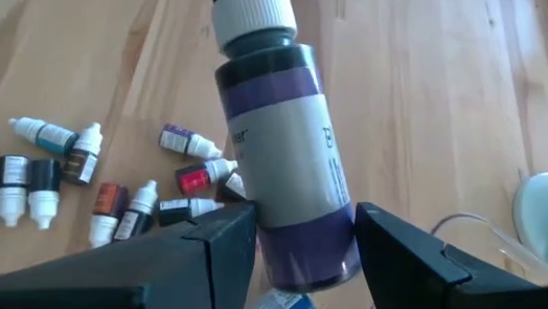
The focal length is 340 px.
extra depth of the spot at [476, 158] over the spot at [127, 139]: 0.065 metres.
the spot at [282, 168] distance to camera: 0.104 metres.
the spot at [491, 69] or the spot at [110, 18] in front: The spot at [110, 18].
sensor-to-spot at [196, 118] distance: 0.294 metres.
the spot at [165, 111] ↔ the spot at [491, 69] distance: 0.364 metres.
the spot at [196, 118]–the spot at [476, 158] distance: 0.279 metres.
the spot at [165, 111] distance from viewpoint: 0.291 metres.
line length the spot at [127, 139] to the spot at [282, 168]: 0.211 metres.
